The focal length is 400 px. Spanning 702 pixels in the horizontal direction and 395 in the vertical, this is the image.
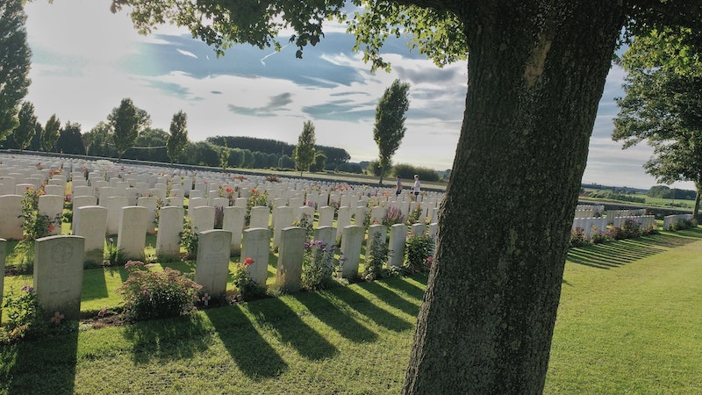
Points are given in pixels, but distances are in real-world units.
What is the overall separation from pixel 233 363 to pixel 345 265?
333 centimetres

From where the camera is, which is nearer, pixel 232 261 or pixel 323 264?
pixel 323 264

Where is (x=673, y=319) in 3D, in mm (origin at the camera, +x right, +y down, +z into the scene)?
(5264, 1998, 6602)

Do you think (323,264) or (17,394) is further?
(323,264)

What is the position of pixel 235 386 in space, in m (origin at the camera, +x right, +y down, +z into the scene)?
(-1.03, 1.68, 3.60)

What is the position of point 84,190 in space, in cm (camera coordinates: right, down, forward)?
(-665, -19, 1009)

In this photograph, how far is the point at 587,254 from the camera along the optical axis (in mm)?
12328

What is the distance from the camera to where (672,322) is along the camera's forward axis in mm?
6469

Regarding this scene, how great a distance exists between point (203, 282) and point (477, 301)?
14.3 ft

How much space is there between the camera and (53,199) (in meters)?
7.97

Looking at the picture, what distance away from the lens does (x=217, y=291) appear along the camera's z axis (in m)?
5.62

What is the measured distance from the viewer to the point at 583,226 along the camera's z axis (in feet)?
47.2

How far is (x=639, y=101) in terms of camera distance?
2073cm

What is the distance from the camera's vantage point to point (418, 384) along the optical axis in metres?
2.36

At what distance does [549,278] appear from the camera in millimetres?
2152

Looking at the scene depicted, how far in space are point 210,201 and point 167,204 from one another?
1.05 meters

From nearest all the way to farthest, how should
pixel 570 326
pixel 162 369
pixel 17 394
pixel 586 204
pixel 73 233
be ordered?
pixel 17 394 < pixel 162 369 < pixel 570 326 < pixel 73 233 < pixel 586 204

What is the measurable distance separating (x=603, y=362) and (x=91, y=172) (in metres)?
19.0

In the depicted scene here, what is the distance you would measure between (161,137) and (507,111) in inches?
3082

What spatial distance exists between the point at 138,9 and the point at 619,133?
957 inches

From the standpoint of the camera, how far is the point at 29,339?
4.01 m

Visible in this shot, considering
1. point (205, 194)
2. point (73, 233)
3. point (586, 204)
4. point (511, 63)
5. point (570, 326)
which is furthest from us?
point (586, 204)

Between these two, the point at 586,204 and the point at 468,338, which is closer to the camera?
the point at 468,338
